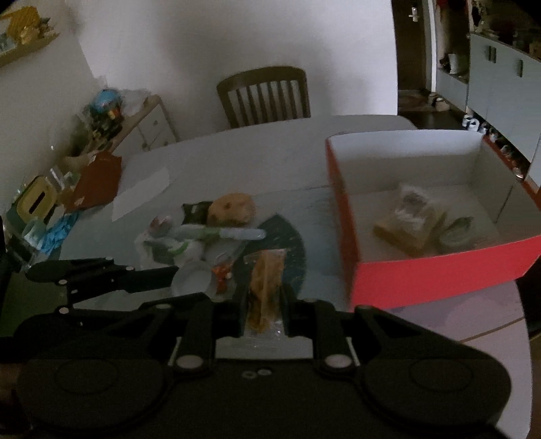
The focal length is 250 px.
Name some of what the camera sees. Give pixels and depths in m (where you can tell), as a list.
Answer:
- wrapped brown snack [265,280]: 0.143 m
- white bag [168,248]: 0.322 m
- dark round mat [290,239]: 0.357 m
- table [236,160]: 0.532 m
- toothpaste tube [233,232]: 0.363 m
- small red toy [221,272]

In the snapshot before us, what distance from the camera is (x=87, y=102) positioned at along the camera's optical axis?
0.948 metres

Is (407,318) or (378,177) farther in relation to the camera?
(378,177)

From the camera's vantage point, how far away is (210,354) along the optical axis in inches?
2.45

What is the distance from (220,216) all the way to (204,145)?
33.4 centimetres

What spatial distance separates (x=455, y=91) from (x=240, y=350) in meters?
2.924

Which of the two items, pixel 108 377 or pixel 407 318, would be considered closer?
pixel 108 377

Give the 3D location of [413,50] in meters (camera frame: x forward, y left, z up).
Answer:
(1.938, -1.676, 2.050)

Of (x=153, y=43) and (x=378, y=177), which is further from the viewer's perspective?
(x=153, y=43)

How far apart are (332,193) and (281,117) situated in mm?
1001

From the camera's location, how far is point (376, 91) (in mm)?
1093

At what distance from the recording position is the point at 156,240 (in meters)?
0.331

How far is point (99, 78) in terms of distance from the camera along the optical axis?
100.3cm

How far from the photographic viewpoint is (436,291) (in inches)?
8.63

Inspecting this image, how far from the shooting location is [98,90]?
1.019 meters

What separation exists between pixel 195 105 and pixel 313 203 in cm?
112.6

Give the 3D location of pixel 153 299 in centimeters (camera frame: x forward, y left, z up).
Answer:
(33.9, 16.7, -10.4)

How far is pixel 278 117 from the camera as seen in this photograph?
121.9 cm
